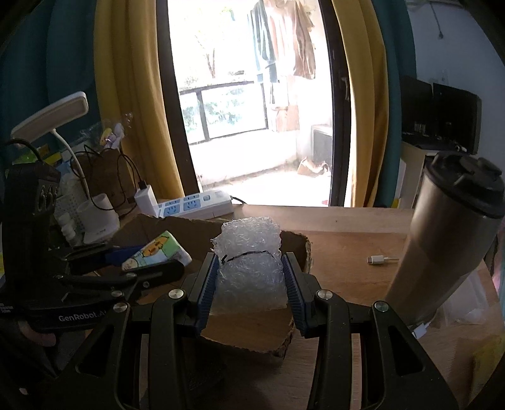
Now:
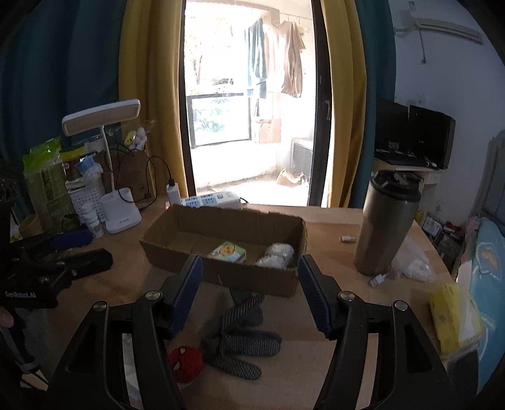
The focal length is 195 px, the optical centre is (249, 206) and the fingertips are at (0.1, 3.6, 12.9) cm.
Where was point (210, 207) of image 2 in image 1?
[177, 217]
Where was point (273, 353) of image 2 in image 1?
out of view
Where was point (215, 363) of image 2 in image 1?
out of view
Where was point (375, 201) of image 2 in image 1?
[434, 208]
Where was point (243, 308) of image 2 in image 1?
[193, 382]
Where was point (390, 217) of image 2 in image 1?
[456, 239]
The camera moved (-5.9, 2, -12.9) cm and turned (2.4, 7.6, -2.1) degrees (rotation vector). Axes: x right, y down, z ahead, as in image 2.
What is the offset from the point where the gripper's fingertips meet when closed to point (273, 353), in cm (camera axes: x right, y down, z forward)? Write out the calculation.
Same point in image 1: out of view, so can't triangulate
Depth ~ 17.9 cm
Right of the camera ~ 2.8 cm
Down from the camera ~ 17.3 cm
Offset = (right, down, depth) - fingertips = (2.8, 17.3, 17.9) - (0.1, 3.6, 12.9) = (2.7, 13.7, 5.0) cm
Between the fingers? no
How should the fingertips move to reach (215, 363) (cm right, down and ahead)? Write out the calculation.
Same point in image 1: out of view, so can't triangulate
Depth ~ 17.0 cm
Right of the camera ~ -3.9 cm
Down from the camera ~ 18.3 cm
Offset = (right, down, depth) - fingertips = (-3.9, 18.3, 17.0) - (0.1, 3.6, 12.9) = (-4.0, 14.7, 4.1) cm
Between the fingers? no
